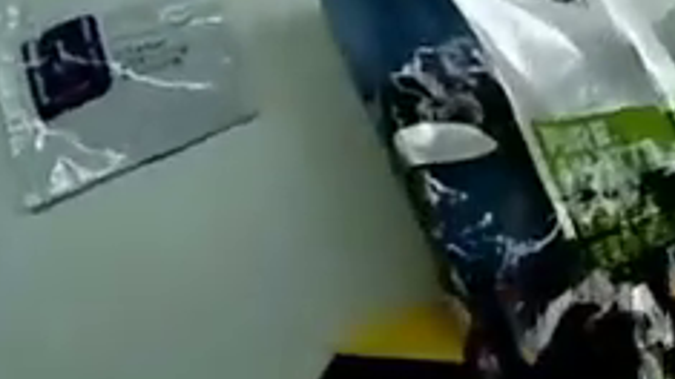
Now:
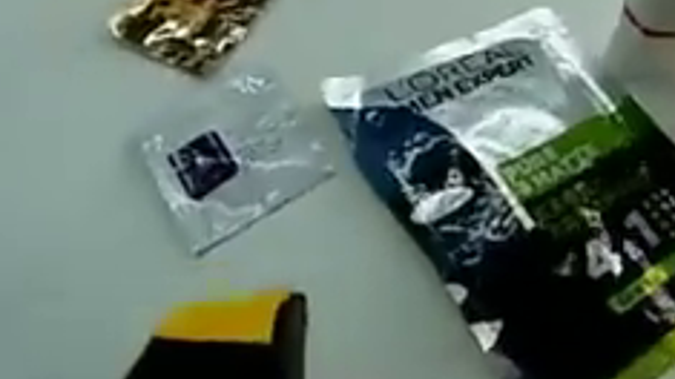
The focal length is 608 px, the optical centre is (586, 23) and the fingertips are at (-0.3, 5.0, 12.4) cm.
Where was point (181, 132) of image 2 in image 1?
[50, 8]
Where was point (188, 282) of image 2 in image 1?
[11, 249]
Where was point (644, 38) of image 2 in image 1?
out of view
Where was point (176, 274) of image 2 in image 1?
out of view
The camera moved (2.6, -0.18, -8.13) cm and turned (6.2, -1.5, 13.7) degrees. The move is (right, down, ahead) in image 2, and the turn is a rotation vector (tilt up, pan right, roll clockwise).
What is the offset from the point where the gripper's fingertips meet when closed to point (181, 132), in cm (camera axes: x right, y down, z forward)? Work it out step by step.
Same point in image 1: (50, 8)
Lens distortion: too large to triangulate
Estimated depth ≈ 19.4 cm
Right of the camera ≈ -15.6 cm
Down from the camera ≈ 4.2 cm
From the fingertips = (right, down, depth) - fingertips = (-15.6, 4.2, 19.4) - (-0.3, 5.0, 12.4) = (-15.3, -0.8, 7.0) cm
Would the fingertips close on that exact spot? no
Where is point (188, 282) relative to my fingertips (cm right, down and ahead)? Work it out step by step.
Same point in image 1: (11, 249)
Lens distortion: too large to triangulate
Estimated depth ≈ 15.6 cm
Right of the camera ≈ -13.2 cm
Down from the camera ≈ 8.6 cm
From the fingertips = (right, down, depth) - fingertips = (-13.2, 8.6, 15.6) - (-0.3, 5.0, 12.4) = (-12.9, 3.6, 3.2) cm
Would the fingertips close on that exact spot? no
